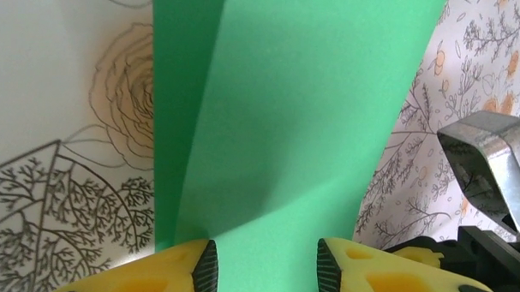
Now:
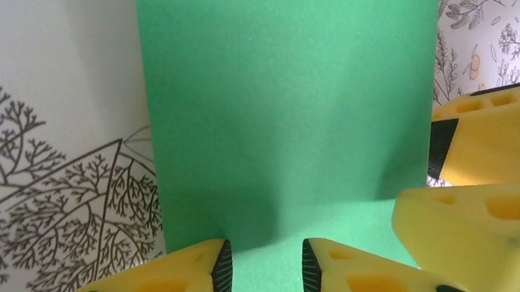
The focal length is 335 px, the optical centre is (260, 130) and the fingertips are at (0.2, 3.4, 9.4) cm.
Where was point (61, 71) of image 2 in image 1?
out of view
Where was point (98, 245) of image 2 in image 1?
[35, 255]
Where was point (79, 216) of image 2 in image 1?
[10, 225]
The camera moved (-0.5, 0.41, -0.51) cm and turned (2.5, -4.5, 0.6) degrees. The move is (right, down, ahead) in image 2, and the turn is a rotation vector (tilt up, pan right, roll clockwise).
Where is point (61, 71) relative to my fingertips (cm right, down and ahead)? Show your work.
In image 1: out of view, so can't triangulate
Depth by eye ≈ 7.7 cm
Right of the camera = (x − centre x) × depth / focal length = (61 − 260) × 7.7 / 335 = -4.6 cm
Down from the camera = (y − centre y) × depth / focal length = (71 − 130) × 7.7 / 335 = -1.4 cm
From the fingertips = (right, down, depth) − fingertips = (-4.6, -1.4, 7.7) − (0.2, 3.4, 9.4) = (-4.8, -4.8, -1.7) cm
Would the fingertips close on that exact spot? no
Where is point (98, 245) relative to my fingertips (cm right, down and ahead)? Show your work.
In image 1: (35, 255)
Lens distortion: small
With the camera's turn undone = (35, 255) rotated by (-2.5, 4.5, -0.6) degrees = (69, 268)
Shift in x = 69 − 98 = -29 px
Pixels from centre = 69 − 260 = -191 px
Depth = (focal length × move right − pixels from centre × move ahead) / shift = (335 × (-0.5) − (-191) × (-0.51)) / (-29) = (-167.5 − 97.41) / (-29) = -264.91 / (-29) = 9.1 cm
Right of the camera = (x − centre x) × depth / focal length = (98 − 260) × 9.1 / 335 = -4.4 cm
Down from the camera = (y − centre y) × depth / focal length = (245 − 130) × 9.1 / 335 = 3.1 cm
From the fingertips = (right, down, depth) − fingertips = (-4.4, 3.1, 9.1) − (0.2, 3.4, 9.4) = (-4.6, -0.3, -0.3) cm
Would the fingertips close on that exact spot? maybe
